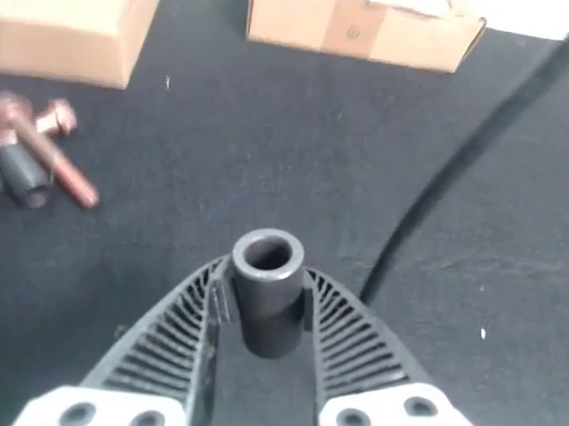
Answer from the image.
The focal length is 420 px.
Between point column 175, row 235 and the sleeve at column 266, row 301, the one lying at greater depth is point column 175, row 235.
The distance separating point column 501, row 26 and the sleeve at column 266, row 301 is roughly 45.6 cm.
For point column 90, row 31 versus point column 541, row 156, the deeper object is point column 541, row 156.
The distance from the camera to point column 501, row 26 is 44.0 cm.
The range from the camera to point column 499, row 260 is 25.1 cm.
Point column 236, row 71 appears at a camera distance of 30.8 cm.
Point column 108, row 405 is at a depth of 7.4 cm.
